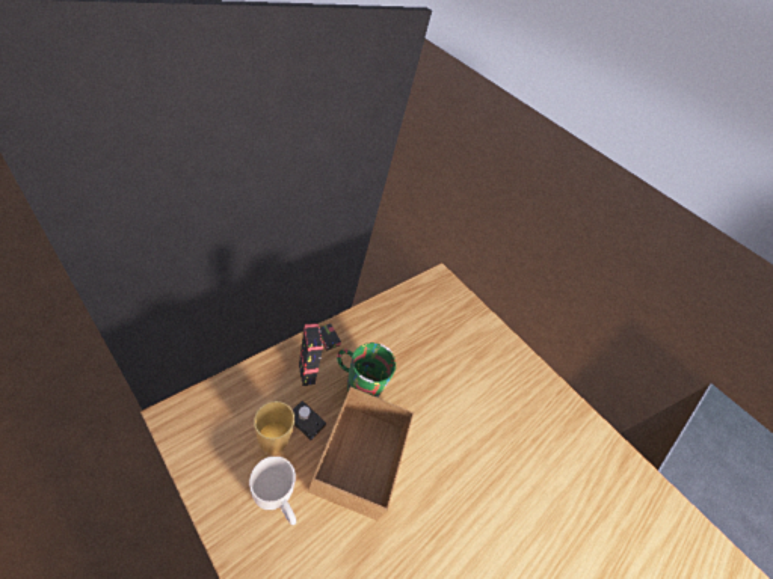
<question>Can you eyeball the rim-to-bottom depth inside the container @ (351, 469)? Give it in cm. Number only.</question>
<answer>8.3</answer>
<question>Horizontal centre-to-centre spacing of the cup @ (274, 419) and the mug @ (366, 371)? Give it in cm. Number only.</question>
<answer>21.8</answer>
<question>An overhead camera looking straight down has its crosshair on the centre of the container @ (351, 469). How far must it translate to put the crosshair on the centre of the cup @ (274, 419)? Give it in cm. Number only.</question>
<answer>17.3</answer>
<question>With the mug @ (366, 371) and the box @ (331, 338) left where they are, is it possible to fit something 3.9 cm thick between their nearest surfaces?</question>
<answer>yep</answer>
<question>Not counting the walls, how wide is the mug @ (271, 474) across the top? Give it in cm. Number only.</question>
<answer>7.0</answer>
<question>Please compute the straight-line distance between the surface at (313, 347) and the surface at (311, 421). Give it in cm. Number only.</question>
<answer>16.4</answer>
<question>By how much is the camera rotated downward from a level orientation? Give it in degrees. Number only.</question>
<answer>48</answer>
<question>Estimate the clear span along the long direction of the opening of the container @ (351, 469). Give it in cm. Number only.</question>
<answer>17.8</answer>
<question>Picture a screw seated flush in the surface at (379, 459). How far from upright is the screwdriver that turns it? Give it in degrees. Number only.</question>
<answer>0</answer>
